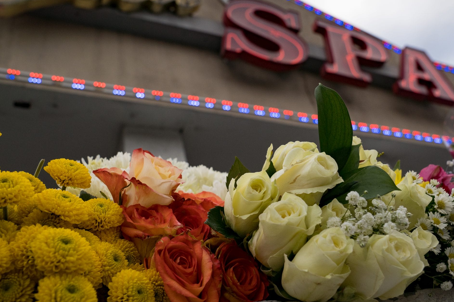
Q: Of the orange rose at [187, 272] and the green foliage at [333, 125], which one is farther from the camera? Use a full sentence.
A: For the green foliage at [333, 125] versus the orange rose at [187, 272], the deeper object is the green foliage.
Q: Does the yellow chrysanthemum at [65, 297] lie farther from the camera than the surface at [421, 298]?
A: Nope
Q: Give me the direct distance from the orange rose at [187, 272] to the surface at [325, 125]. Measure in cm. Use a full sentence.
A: The orange rose at [187, 272] and the surface at [325, 125] are 17 cm apart.
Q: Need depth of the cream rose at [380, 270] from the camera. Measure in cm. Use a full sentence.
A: From the lens, the cream rose at [380, 270] is about 30 cm away.
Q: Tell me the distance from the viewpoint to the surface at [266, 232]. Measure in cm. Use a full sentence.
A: The photo places the surface at [266, 232] at a depth of 31 cm.
